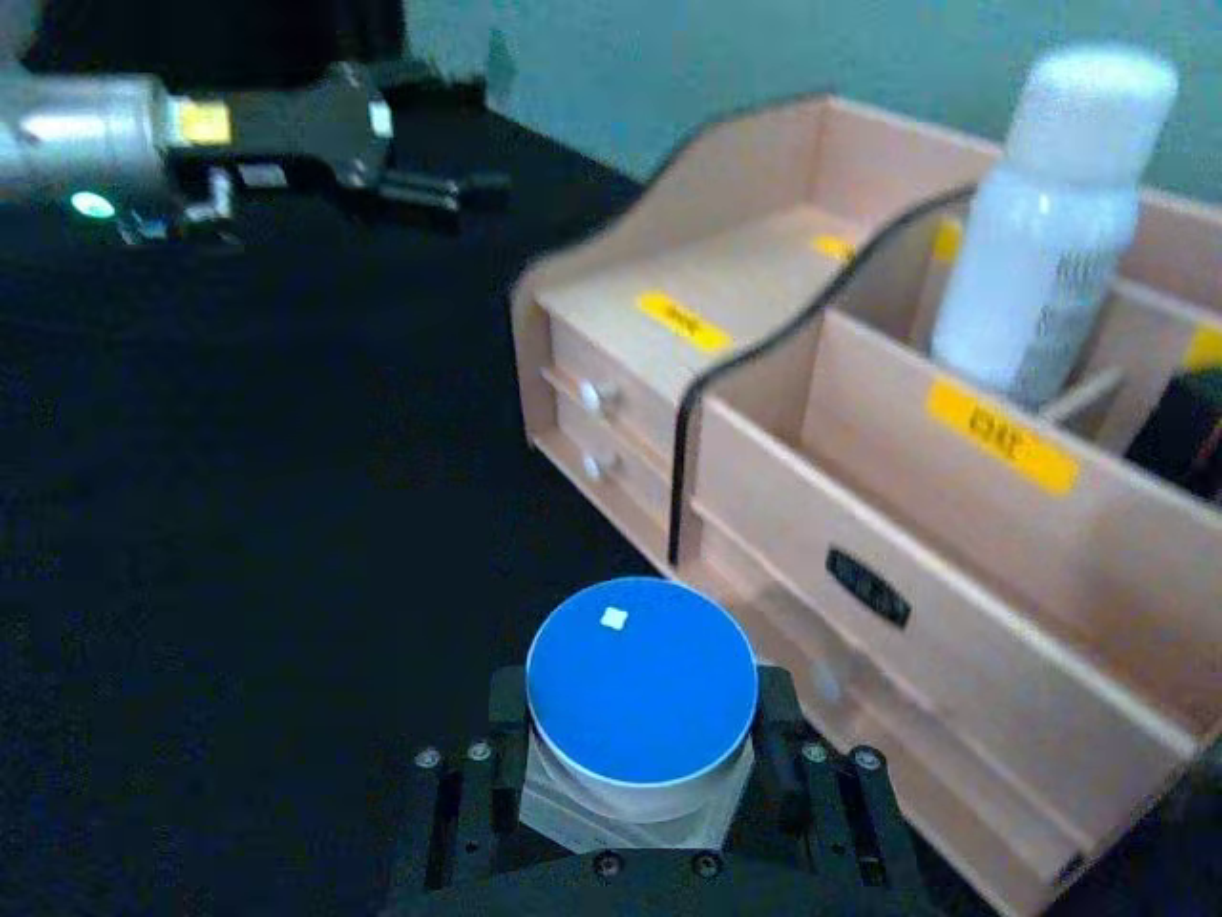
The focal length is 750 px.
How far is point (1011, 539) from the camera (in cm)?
24.0
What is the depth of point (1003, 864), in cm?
22.0
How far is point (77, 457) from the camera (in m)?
0.379
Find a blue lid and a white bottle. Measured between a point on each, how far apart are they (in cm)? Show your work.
Blue lid: pixel (642, 688), depth ≈ 15.3 cm
White bottle: pixel (1054, 211), depth ≈ 20.6 cm
Difference in the image plane ≈ 16.4 cm
Depth difference = 20.6 − 15.3 = 5.3 cm
Total distance = √(difference in the image plane² + depth difference²) = √(16.4² + 5.3²) = 17.2 cm
